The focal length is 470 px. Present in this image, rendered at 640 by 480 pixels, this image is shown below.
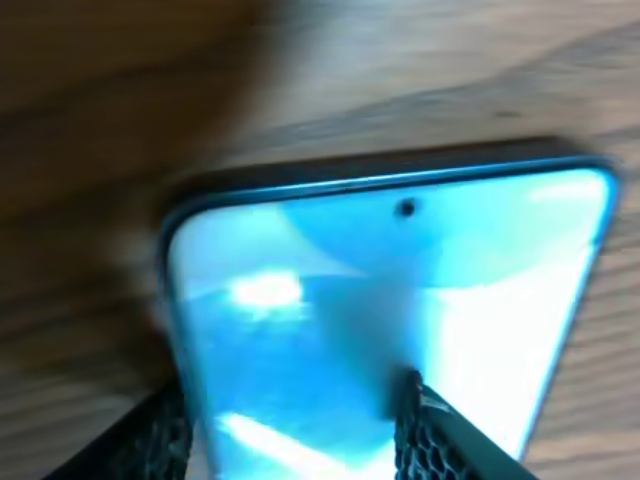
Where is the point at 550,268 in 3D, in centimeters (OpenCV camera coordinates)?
(4.4, 0.5, 9.2)

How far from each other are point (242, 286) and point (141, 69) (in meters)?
0.037

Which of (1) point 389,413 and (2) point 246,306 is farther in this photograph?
(1) point 389,413

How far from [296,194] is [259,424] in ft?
0.175

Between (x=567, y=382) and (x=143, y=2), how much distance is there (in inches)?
5.08

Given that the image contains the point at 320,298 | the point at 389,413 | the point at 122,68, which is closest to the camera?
the point at 122,68

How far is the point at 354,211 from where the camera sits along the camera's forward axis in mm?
76

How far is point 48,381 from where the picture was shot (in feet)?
0.293

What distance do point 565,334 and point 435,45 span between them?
7.9 cm

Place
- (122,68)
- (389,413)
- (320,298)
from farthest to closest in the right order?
(389,413), (320,298), (122,68)

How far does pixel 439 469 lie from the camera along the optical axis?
0.076 m

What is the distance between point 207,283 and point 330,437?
5.0 centimetres

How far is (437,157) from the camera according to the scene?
81 mm

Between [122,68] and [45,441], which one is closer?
[122,68]

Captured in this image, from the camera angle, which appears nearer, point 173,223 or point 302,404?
point 173,223

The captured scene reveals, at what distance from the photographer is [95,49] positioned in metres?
0.061

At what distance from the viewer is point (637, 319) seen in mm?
117

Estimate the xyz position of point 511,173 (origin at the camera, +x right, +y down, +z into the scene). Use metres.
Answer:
(0.032, -0.011, 0.080)

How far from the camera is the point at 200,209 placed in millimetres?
72

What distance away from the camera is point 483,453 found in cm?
6.6

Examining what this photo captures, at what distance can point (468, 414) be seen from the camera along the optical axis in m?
0.111

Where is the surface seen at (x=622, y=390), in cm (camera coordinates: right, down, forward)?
(8.4, 4.2, 13.2)

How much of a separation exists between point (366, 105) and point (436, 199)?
1.9 cm
